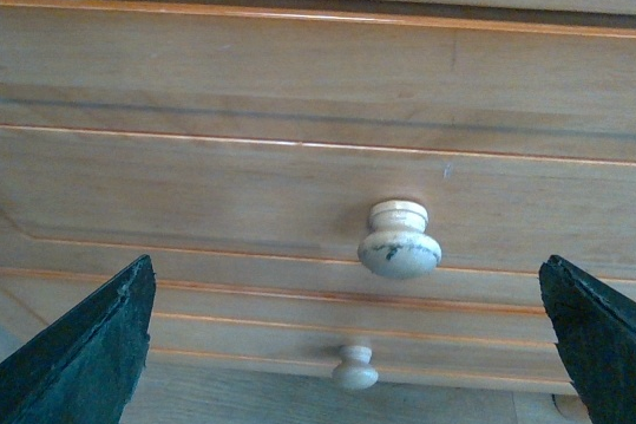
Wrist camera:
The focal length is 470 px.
distance camera to the round pale knob near (353,374) ... 25.4 cm
required jaw opening for the round pale knob near (353,374) ... 2.1 cm
